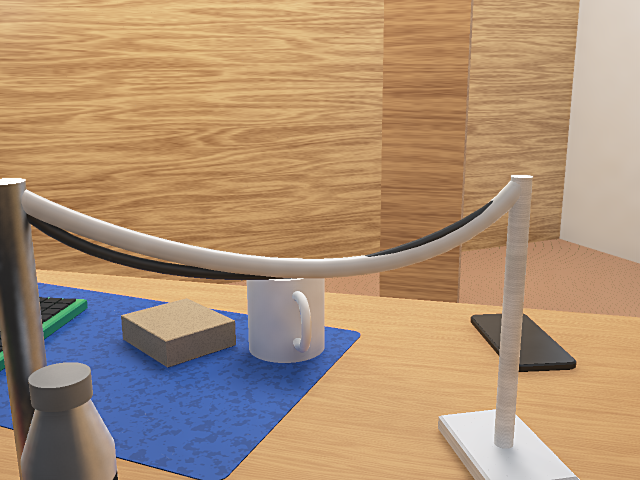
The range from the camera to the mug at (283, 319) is 68.1 cm.
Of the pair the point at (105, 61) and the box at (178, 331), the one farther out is the point at (105, 61).
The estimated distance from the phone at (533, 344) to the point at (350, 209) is 287.2 cm.
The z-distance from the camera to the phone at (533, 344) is 71.8 cm.
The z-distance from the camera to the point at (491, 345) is 72.8 cm.
